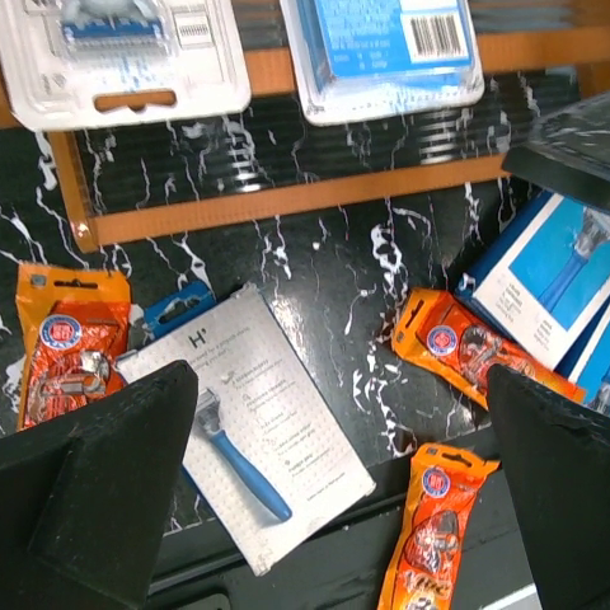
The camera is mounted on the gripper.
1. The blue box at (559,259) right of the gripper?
yes
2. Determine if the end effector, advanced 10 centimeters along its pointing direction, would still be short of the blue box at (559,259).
yes
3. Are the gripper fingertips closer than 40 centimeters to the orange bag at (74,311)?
yes
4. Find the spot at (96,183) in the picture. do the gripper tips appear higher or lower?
lower
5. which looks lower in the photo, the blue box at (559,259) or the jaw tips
the jaw tips
